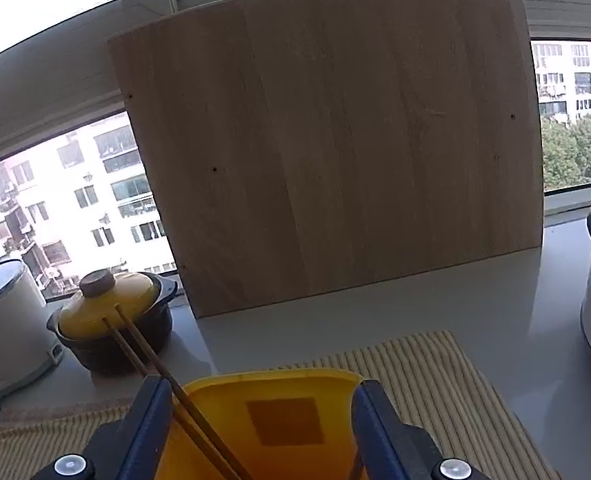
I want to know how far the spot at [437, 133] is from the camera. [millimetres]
around 526 mm
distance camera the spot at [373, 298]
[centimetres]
around 56.8 cm
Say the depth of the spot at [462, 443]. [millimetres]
around 329 mm
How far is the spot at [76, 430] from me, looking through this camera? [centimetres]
around 41.7 cm
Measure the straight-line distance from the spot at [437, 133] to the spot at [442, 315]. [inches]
around 9.2 in
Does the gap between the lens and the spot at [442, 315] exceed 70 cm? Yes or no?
no
